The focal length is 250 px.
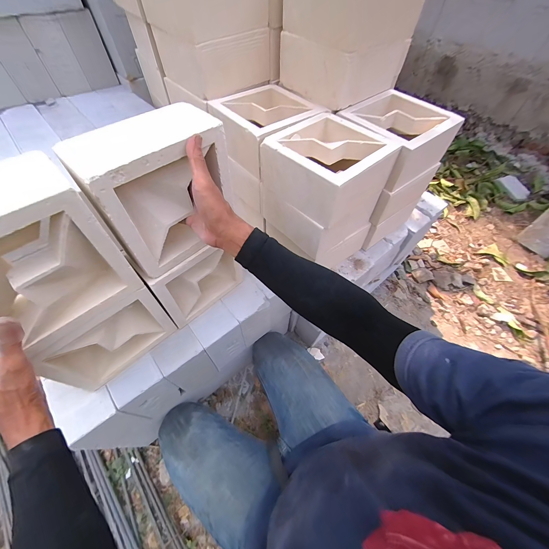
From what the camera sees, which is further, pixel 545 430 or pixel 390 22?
pixel 390 22

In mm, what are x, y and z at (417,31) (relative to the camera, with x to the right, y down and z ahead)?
(763, -1298, 1314)

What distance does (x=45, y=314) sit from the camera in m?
0.329

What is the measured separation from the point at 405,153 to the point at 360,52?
20.3cm

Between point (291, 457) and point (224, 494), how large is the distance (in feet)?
0.480

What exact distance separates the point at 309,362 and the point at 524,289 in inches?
39.51

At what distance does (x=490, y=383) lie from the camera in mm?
209

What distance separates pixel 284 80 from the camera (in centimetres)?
57.8

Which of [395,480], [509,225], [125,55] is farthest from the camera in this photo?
[509,225]

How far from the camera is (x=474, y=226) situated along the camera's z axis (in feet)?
3.884

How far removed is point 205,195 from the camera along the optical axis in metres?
0.323

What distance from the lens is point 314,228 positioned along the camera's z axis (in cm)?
49.5

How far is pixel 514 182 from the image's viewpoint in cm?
119.6

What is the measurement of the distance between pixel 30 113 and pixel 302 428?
3.711ft

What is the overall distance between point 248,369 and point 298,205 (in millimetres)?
634

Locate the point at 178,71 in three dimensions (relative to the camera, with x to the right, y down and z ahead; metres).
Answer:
(-0.220, -0.463, 0.561)

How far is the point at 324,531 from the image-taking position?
26.4 centimetres

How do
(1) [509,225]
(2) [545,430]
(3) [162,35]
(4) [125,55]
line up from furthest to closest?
(1) [509,225], (4) [125,55], (3) [162,35], (2) [545,430]

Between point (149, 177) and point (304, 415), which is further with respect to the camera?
point (304, 415)

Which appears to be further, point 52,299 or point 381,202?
point 381,202

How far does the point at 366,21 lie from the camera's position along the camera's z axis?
42.0 centimetres

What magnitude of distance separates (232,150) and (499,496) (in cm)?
65.9

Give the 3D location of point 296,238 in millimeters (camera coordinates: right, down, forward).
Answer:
(52, -83, 573)
